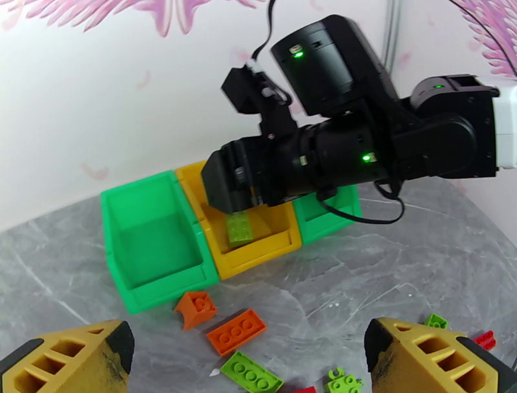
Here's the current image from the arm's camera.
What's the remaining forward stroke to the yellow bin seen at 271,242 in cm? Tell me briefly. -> Roughly 22.8 cm.
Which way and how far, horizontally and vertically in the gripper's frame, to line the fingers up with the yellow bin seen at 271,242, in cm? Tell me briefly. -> Move 2.6 cm to the right and 11.8 cm down.
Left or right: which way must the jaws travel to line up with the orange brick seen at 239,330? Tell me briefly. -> My answer: left.
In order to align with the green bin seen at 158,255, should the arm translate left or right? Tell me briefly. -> Left, that's it.
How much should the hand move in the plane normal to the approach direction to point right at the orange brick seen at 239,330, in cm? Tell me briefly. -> Move 1.5 cm to the left and 17.9 cm down.
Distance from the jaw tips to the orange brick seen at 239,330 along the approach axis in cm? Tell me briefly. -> 13.3 cm along the approach axis.
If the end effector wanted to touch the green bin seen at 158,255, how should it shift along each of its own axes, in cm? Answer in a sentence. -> Shift 13.5 cm to the left, 15.4 cm down and 24.1 cm forward.
